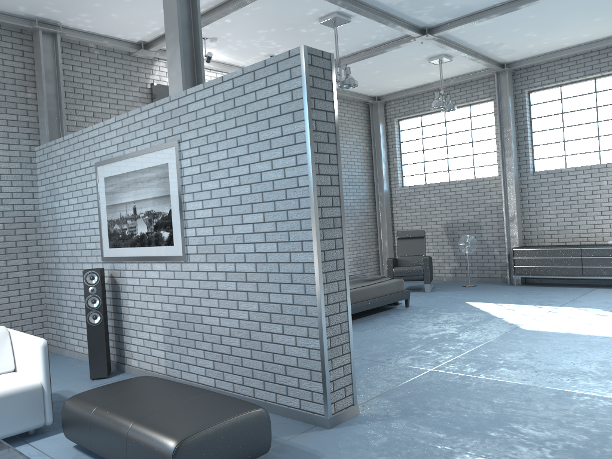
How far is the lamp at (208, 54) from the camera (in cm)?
736.9
